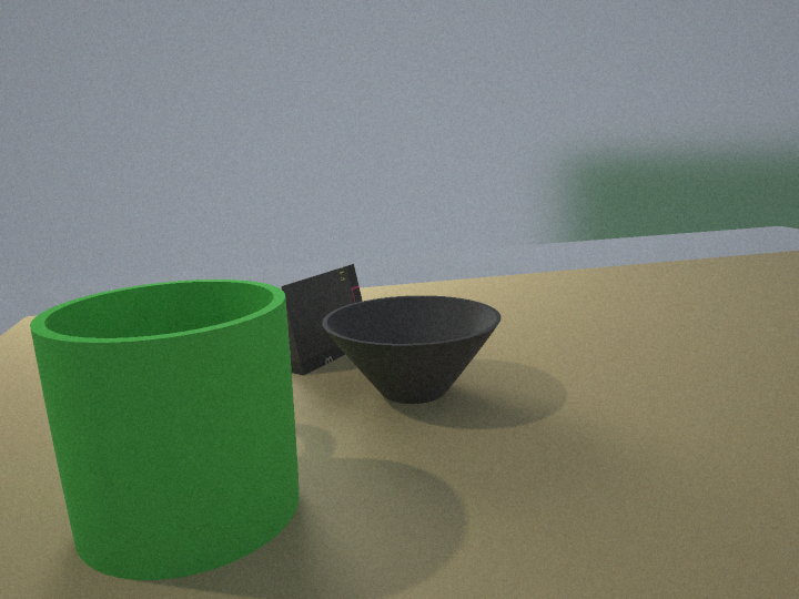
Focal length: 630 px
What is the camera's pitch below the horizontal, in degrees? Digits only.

14

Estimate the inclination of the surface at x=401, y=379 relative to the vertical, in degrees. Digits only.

36

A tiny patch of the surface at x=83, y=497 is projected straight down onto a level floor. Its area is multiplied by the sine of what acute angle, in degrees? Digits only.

1

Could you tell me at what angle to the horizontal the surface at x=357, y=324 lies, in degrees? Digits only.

56

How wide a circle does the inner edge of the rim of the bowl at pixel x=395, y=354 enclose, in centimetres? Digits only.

8.2

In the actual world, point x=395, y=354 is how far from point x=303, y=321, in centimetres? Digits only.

9.3

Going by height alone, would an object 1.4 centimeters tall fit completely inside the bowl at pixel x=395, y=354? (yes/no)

Yes.

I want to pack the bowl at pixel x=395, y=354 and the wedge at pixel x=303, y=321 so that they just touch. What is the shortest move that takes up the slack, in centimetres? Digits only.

2.9

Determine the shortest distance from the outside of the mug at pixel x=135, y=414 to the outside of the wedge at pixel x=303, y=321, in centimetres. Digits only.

6.5

